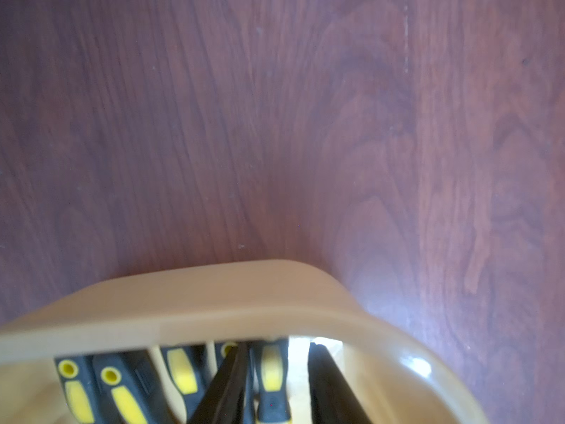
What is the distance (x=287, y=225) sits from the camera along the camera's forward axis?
4.33 inches

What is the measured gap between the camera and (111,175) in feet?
0.348

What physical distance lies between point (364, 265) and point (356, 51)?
88mm

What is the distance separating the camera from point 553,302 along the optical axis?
11.7 centimetres

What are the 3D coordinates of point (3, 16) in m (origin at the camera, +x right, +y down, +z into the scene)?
(-0.114, -0.075, 0.098)

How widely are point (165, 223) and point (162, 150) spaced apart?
0.031 metres

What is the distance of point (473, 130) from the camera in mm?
105

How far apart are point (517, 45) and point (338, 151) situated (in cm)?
8.2

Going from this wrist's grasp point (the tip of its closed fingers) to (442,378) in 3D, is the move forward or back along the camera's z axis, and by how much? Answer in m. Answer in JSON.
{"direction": "back", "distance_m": 0.037}

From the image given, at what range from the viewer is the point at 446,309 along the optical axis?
117mm

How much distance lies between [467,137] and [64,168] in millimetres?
179

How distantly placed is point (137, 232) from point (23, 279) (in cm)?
6.2

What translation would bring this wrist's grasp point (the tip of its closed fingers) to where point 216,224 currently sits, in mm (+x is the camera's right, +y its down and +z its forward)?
(-29, -47, 16)

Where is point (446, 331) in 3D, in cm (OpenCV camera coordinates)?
(8.2, 5.6, 11.8)

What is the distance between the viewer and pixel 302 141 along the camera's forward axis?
0.345 feet

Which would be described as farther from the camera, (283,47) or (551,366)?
(551,366)

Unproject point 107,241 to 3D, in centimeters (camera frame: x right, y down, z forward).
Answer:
(-8.2, 1.3, 11.0)

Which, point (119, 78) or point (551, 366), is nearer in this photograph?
point (119, 78)

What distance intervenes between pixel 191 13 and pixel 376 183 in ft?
0.335

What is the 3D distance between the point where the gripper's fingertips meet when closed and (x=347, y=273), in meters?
0.045

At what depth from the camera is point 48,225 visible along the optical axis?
0.357 feet

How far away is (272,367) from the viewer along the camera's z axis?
0.103 metres

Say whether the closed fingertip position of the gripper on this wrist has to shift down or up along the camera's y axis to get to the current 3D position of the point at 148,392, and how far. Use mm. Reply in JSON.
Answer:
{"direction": "down", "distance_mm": 25}

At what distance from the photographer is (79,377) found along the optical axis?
0.101 m
